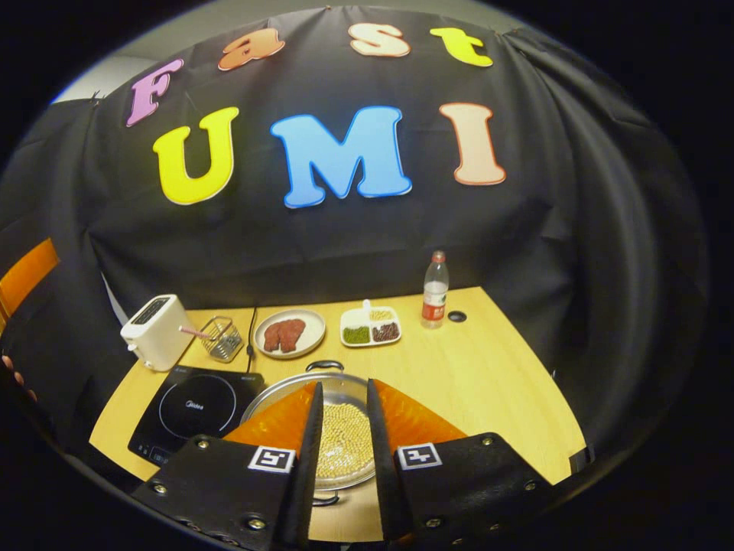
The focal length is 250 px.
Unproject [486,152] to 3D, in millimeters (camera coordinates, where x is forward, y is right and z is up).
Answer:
(590, 370, 415)

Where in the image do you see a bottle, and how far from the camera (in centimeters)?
[435, 291], 59.0 centimeters

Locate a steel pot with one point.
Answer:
(340, 409)

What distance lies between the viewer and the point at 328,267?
735 millimetres

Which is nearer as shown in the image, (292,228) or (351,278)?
(292,228)

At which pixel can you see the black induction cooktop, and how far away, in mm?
(197,409), 334 mm

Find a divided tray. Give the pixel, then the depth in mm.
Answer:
(371, 327), 650 mm

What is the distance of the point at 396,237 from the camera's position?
702 mm

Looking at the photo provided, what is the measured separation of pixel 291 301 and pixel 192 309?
16.59 inches

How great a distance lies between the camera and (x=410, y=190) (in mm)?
639

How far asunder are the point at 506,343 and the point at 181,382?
80.0 centimetres

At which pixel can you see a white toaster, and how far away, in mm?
(157, 332), 455 mm

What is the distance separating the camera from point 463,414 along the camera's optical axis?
0.377m

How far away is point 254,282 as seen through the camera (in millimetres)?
743

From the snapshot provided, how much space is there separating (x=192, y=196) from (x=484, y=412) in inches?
38.55

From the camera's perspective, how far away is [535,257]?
70.3cm

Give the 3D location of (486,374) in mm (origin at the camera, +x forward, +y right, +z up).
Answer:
(461, 273, -244)

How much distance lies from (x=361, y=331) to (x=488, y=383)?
35.7 centimetres

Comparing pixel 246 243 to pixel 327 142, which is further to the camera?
pixel 246 243

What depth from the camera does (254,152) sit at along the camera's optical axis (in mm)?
558

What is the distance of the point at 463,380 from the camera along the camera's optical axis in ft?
1.502

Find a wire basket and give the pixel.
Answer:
(222, 339)
